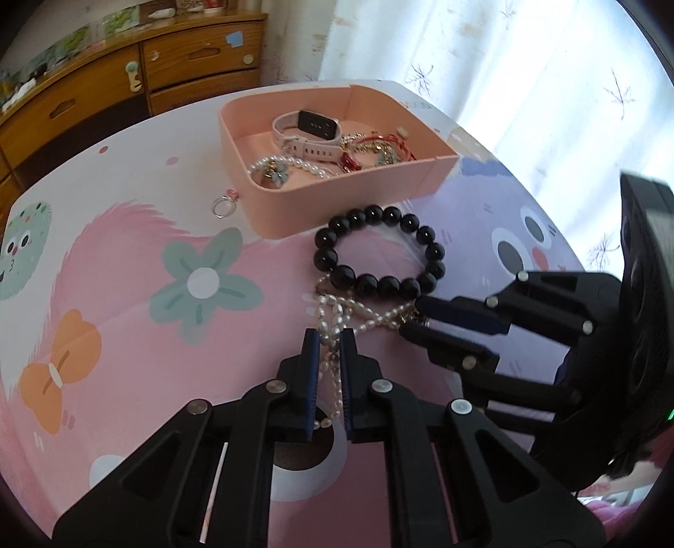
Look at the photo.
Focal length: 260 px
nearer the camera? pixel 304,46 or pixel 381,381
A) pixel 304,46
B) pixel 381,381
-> B) pixel 381,381
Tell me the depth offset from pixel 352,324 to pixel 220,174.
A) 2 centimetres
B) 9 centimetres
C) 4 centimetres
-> C) 4 centimetres
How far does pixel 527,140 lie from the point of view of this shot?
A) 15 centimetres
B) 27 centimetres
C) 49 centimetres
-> B) 27 centimetres
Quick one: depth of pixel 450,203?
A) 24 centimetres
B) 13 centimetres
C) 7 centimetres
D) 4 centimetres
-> A) 24 centimetres
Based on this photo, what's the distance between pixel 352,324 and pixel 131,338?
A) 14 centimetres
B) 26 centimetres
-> A) 14 centimetres
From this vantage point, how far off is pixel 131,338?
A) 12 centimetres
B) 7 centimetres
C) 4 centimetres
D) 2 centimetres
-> A) 12 centimetres
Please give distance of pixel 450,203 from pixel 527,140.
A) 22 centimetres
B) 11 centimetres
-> A) 22 centimetres
